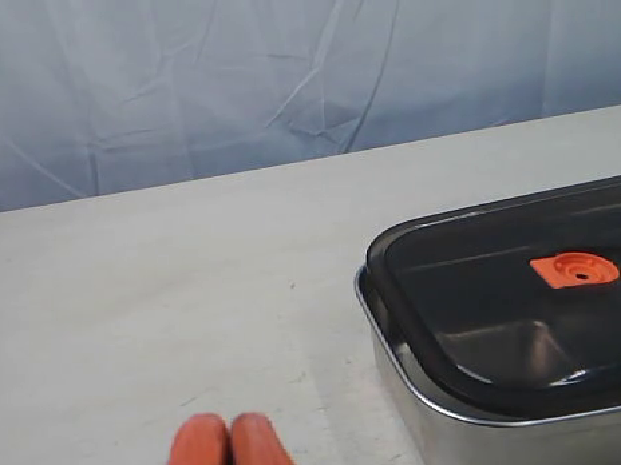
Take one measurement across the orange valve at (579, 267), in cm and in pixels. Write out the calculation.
Real size: about 3.6 cm
Edges: (538, 272), (615, 264)
Size in the image = sqrt((615 - 538)^2 + (272 - 264)^2) = 77 px
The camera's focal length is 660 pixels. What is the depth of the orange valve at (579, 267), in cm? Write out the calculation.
Distance = focal length * real size / size in the image = 660 * 3.6 / 77 = 30.9 cm
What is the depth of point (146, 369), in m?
0.43
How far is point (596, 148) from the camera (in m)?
0.60
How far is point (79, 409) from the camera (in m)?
0.40
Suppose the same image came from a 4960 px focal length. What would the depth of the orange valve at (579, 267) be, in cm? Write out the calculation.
Distance = focal length * real size / size in the image = 4960 * 3.6 / 77 = 231.9 cm
